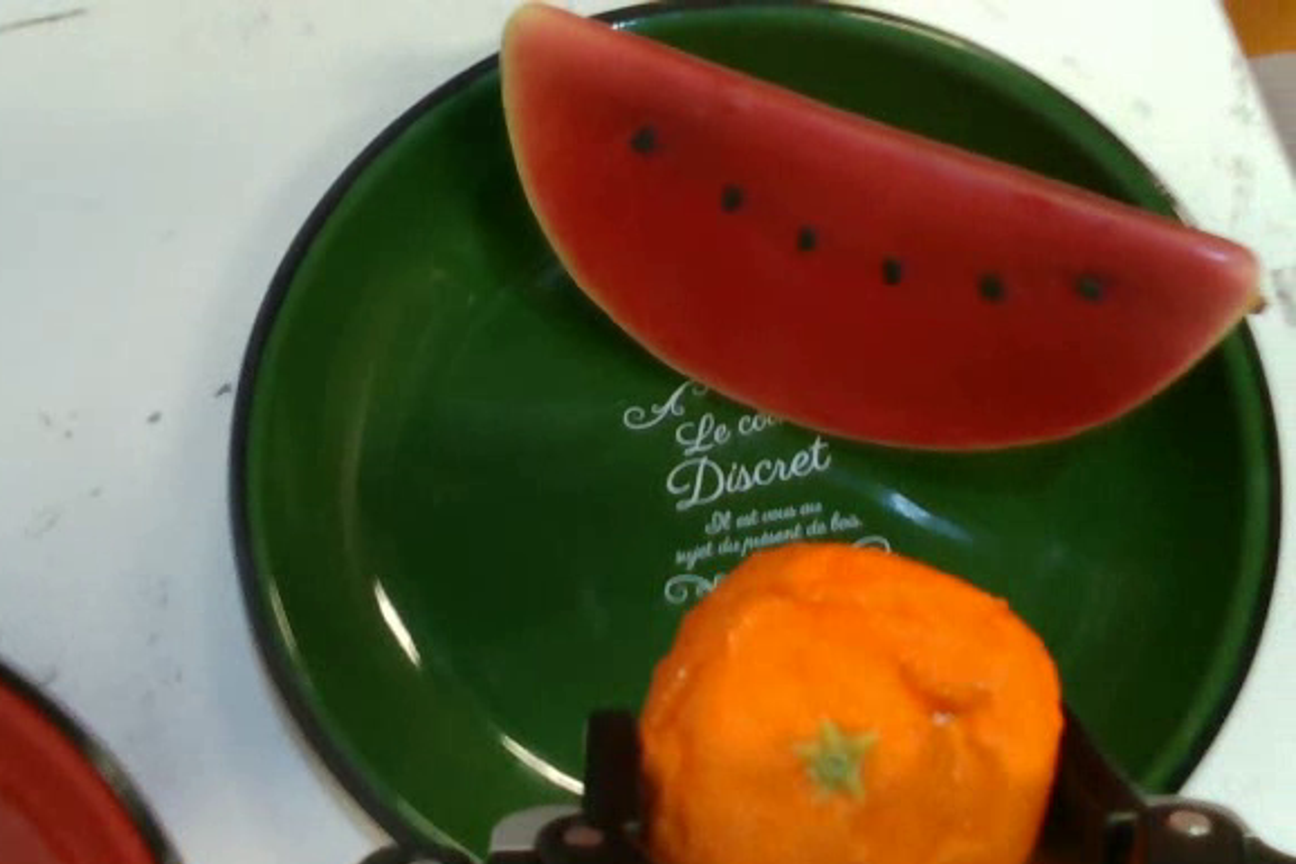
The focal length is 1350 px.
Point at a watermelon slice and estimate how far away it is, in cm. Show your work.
Location: (870, 270)
Edge pixels: (517, 160), (1169, 384)
Apparent size = √((1169 − 517)² + (384 − 160)²) = 689 px
Physical size ≈ 13.7 cm
Depth = focal length × physical size / apparent size = 1350 × 13.7 / 689 = 26.8 cm
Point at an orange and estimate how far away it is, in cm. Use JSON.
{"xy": [852, 759], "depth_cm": 15.3}
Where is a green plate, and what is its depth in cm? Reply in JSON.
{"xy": [463, 562], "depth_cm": 31.4}
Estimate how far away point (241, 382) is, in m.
0.298
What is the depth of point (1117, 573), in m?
0.304
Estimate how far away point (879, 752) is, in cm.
15.3
